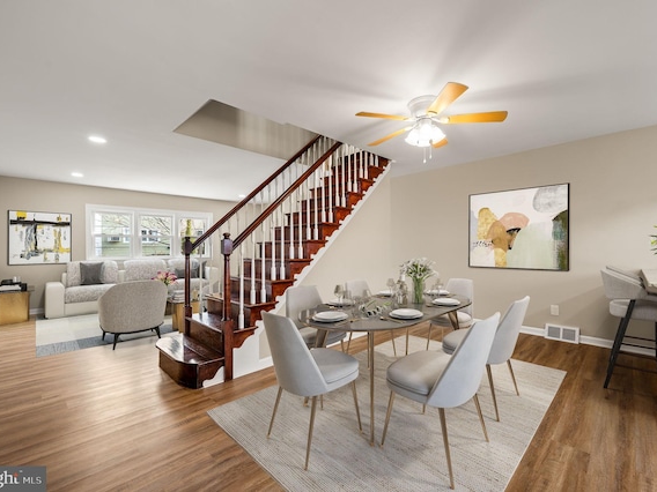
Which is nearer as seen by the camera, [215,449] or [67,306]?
[215,449]

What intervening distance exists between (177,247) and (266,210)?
5449 millimetres

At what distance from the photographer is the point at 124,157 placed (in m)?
4.50

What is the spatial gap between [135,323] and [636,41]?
5.22 m

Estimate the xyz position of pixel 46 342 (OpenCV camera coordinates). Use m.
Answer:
(-3.57, 1.23, 4.09)

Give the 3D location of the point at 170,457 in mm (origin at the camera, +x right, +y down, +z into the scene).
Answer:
(-917, 1236, 1857)

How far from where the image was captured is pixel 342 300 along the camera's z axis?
101 inches

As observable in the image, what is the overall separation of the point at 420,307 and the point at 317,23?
2.06m

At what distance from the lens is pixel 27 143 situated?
3.93 m

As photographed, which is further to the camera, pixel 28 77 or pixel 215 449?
pixel 28 77

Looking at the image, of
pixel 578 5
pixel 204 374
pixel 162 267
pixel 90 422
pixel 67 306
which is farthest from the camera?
pixel 162 267

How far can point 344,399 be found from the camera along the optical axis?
8.27 feet

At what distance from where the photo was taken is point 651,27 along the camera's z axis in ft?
5.83

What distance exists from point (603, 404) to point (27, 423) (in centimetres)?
418

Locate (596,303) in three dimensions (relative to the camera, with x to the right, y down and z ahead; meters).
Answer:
(3.18, 0.68, 3.64)

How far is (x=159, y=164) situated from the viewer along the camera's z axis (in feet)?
15.9

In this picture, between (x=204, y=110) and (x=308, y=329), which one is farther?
(x=204, y=110)

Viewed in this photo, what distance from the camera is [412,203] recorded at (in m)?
5.42

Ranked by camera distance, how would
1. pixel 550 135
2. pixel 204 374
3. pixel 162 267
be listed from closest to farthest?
pixel 204 374, pixel 550 135, pixel 162 267

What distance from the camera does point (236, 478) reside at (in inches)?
66.4

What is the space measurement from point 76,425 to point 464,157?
500 cm

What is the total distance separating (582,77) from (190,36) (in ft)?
9.15

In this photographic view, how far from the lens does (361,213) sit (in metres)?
4.29
